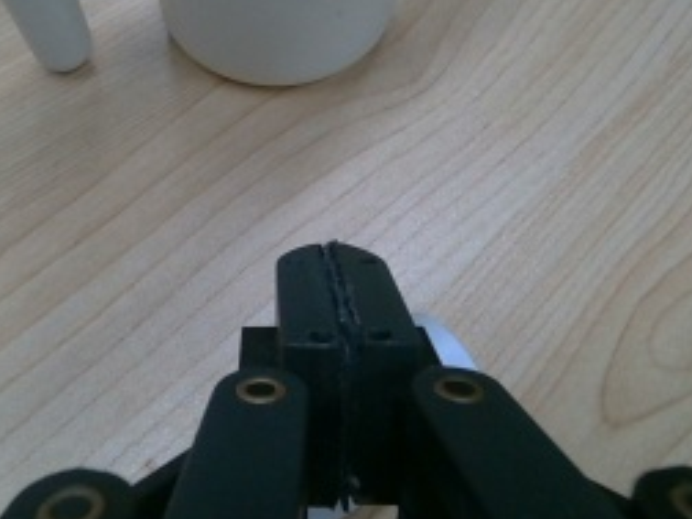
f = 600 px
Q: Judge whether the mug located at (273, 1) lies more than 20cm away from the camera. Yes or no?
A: No.
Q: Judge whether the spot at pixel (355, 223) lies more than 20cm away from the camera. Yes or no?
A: No.
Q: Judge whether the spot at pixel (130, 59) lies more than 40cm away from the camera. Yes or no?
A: No.
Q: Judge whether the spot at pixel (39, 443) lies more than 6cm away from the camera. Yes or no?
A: Yes.
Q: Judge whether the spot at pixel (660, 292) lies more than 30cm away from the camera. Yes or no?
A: No.
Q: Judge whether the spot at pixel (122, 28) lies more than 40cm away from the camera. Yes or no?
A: No.
